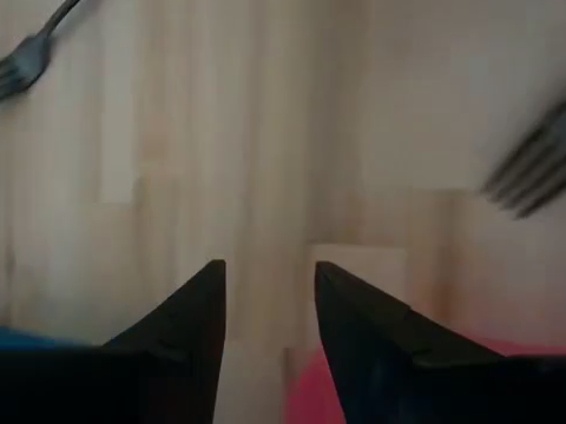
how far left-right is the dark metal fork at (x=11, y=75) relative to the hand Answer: Left: 15.3 cm
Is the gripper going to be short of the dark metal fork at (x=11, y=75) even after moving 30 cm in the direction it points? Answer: No
